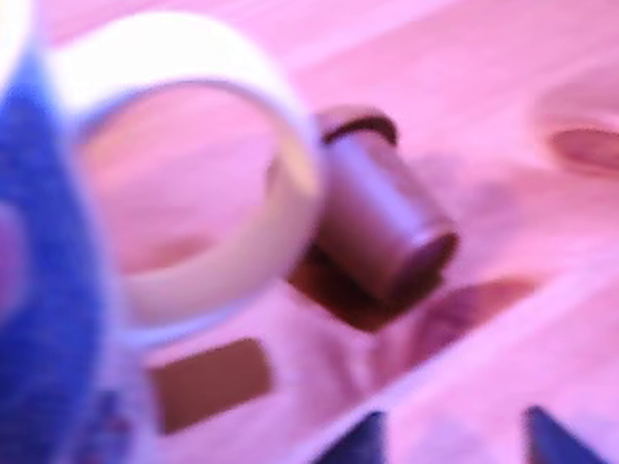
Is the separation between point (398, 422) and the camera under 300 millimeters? yep
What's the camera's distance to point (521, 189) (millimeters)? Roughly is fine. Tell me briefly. Point (521, 189) sits about 181 millimeters away.
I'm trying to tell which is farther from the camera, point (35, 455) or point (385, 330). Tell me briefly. Point (385, 330) is more distant.
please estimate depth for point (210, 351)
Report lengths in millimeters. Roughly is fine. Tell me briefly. Maybe 162 millimeters.
